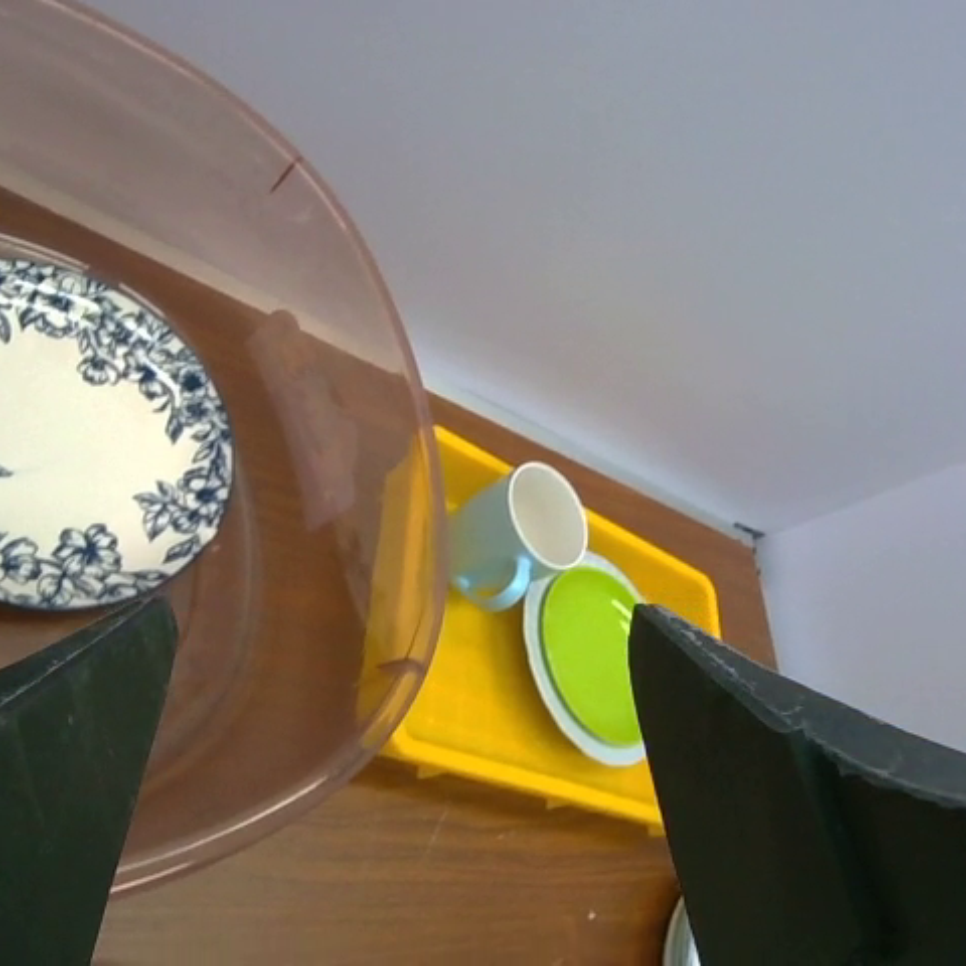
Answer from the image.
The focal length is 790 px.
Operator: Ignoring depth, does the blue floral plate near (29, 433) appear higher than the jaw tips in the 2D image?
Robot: yes
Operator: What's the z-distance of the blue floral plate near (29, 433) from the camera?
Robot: 446 mm
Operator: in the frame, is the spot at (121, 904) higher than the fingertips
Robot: no
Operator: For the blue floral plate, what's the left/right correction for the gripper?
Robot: 226 mm left
